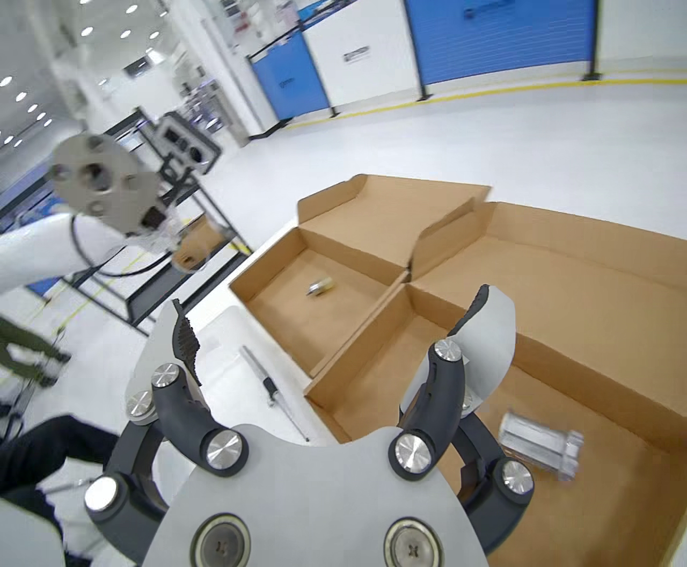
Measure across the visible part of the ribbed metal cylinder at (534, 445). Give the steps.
True size ~ 6.8 cm
Edge pixels: (498, 435), (578, 459)
Size in pixels = sqrt((578 - 498)**2 + (459 - 435)**2) = 84 px
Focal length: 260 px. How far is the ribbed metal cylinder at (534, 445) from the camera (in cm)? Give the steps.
Distance from the camera = focal length * true size / size in pixels = 260 * 6.8 / 84 = 21.0 cm
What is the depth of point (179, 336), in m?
0.09
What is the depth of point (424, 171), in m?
1.84
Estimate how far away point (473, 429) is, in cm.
7.4
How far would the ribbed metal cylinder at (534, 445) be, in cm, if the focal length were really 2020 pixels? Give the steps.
Distance from the camera = focal length * true size / size in pixels = 2020 * 6.8 / 84 = 163.5 cm
